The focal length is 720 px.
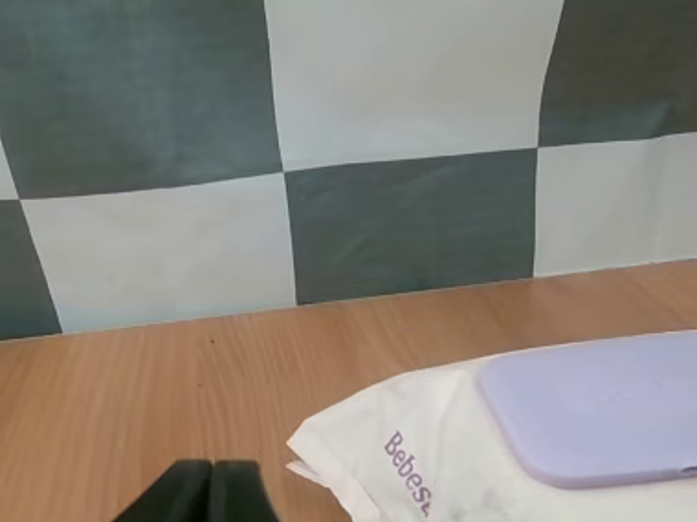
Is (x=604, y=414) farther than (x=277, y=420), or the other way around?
(x=277, y=420)

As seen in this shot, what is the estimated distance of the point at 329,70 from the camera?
1.322 ft

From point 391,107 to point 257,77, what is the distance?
3.09 inches

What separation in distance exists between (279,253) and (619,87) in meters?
0.219

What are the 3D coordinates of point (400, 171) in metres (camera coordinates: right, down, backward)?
(0.031, -0.054, -0.438)

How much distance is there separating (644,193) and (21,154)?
0.376m

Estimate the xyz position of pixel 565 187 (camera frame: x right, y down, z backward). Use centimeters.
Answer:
(13.3, -4.5, -45.5)

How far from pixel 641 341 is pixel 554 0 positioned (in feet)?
0.640

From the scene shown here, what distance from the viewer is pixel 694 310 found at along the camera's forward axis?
1.404 feet

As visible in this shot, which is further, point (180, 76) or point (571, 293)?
point (571, 293)

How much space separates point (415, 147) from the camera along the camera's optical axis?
433 mm

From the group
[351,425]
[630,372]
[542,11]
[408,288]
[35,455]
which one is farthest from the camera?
[408,288]

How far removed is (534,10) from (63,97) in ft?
0.838

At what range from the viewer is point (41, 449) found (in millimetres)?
344

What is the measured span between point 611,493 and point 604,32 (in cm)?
27.7

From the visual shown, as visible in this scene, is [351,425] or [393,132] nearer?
[351,425]

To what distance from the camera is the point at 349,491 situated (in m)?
0.266

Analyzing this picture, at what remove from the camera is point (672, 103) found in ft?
1.424

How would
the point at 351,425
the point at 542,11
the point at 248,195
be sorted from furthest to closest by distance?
the point at 248,195 → the point at 542,11 → the point at 351,425

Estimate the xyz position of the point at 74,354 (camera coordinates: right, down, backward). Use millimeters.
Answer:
(-167, 57, -421)

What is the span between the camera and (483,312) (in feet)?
1.438

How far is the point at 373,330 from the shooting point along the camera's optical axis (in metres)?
0.427

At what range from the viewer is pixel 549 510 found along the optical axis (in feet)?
0.677
